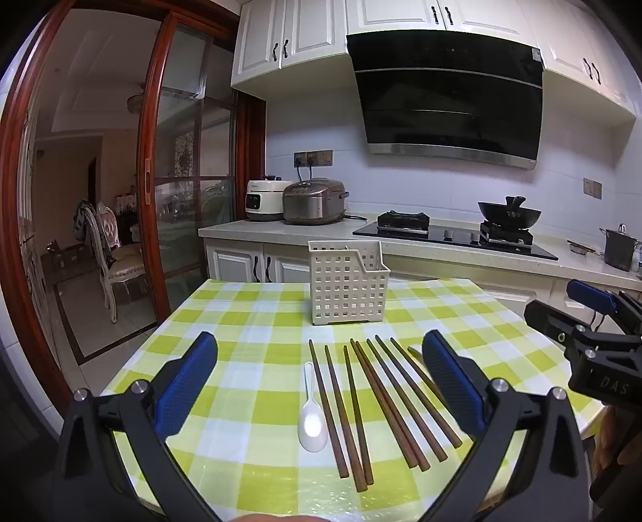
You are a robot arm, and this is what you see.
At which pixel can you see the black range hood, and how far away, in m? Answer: (450, 92), 0.785 m
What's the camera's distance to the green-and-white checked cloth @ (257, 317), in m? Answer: 0.491 m
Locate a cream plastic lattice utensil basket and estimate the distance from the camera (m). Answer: (347, 283), 0.443 m
